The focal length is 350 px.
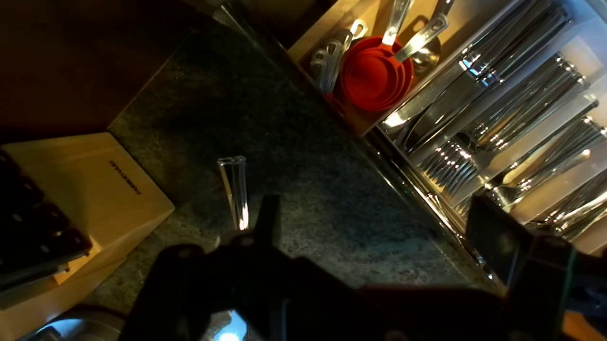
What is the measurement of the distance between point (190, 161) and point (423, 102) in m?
0.288

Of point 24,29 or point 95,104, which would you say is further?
point 95,104

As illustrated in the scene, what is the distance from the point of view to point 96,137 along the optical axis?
34.4 cm

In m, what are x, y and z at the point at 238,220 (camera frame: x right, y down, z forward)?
(-0.069, 0.050, 0.361)

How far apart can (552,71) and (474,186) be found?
0.524 feet

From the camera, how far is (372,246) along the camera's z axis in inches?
13.63

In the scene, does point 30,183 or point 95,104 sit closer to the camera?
point 30,183

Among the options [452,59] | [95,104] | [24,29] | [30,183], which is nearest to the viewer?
[24,29]

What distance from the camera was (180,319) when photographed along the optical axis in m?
0.083

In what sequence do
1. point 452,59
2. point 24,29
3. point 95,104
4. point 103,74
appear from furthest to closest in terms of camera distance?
point 452,59 → point 95,104 → point 103,74 → point 24,29

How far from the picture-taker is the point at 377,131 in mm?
439

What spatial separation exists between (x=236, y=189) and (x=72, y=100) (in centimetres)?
16.1

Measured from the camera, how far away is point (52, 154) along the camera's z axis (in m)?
0.288

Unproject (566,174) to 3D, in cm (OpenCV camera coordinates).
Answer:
(32.4, 0.4, 43.2)

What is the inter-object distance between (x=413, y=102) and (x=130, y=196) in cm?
33.8

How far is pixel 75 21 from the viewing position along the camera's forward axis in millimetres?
238

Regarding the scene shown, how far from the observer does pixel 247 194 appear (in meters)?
0.359

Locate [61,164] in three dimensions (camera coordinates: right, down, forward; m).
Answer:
(-0.203, -0.007, 0.289)

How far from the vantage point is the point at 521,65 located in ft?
1.347

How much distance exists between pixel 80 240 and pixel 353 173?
23.0 centimetres

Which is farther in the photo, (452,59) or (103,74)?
(452,59)

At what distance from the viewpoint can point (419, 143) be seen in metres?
0.444

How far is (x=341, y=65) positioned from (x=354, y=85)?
0.095 feet
